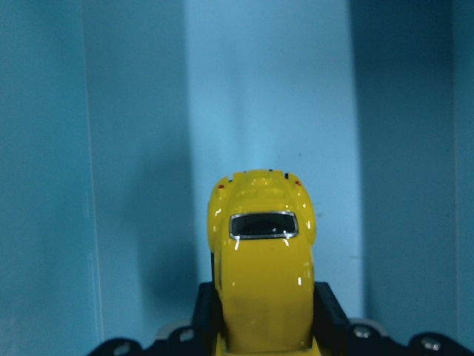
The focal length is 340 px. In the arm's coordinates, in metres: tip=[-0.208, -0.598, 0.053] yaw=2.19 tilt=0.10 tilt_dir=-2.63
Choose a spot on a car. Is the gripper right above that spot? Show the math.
Car: at (261, 213)
Going straight down, the gripper lands at: (264, 304)
Offset right in the picture ≈ -0.002 m
Offset up in the picture ≈ 0.045 m
Picture right, in the arm's axes = (cos(yaw), sin(yaw)) = (cos(2.19), sin(2.19)) = (-0.580, 0.814)
Picture up, in the arm's axes = (-sin(yaw), cos(yaw)) = (-0.814, -0.580)
Move = offset right · picture right + offset up · picture up = -0.002 · (-0.580, 0.814) + 0.045 · (-0.814, -0.580) = (-0.035, -0.028) m
New position = tip + move = (-0.208, -0.598) + (-0.035, -0.028) = (-0.243, -0.626) m
Length of the move = √((-0.035)² + (-0.028)²) = 0.045 m
Lined up (within 0.02 m)? 0.045 ≥ 0.02, so no
